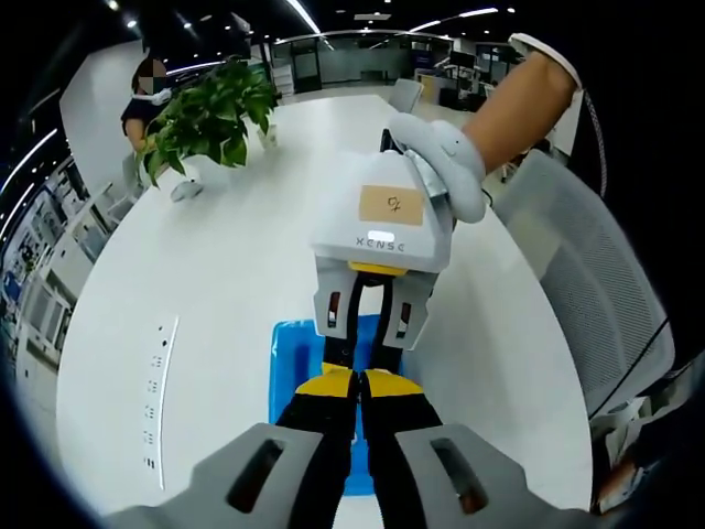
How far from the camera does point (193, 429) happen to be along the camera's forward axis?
175 mm

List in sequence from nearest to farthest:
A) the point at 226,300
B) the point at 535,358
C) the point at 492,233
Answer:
the point at 535,358
the point at 226,300
the point at 492,233

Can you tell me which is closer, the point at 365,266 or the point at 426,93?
the point at 365,266

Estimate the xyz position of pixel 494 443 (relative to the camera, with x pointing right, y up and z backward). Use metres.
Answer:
(0.145, -0.189, -0.159)

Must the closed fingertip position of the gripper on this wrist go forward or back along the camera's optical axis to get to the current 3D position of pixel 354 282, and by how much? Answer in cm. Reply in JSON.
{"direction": "forward", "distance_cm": 4.2}

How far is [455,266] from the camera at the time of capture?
0.319m

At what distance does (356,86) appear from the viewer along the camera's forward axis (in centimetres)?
513.8

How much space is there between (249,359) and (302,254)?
176 mm

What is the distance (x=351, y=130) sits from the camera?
735mm

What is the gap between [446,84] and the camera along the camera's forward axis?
3.483 m

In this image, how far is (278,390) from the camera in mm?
180

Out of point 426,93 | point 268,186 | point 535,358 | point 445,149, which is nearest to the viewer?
point 445,149

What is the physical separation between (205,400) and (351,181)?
293 millimetres

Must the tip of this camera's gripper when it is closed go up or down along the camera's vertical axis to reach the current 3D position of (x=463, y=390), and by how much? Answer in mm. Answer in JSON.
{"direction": "down", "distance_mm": 77}

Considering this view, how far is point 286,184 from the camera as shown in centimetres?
49.5

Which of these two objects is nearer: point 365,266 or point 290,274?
point 365,266

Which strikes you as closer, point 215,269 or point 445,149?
point 445,149

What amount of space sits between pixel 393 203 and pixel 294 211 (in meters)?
0.372

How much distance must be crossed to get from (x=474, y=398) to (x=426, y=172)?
9.19 inches

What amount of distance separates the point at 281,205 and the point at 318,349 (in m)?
0.310

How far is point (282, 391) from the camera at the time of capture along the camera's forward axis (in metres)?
0.189

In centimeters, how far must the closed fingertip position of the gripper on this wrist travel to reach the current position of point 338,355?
5.1

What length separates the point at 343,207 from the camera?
0.090 meters

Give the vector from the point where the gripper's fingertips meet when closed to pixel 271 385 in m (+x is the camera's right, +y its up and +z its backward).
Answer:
(-0.080, -0.048, -0.062)

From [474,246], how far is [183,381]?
1.563 ft

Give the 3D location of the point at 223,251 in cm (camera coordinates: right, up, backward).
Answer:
(-24.0, 2.4, -36.7)

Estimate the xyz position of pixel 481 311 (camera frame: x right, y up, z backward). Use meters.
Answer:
(0.162, -0.060, -0.267)
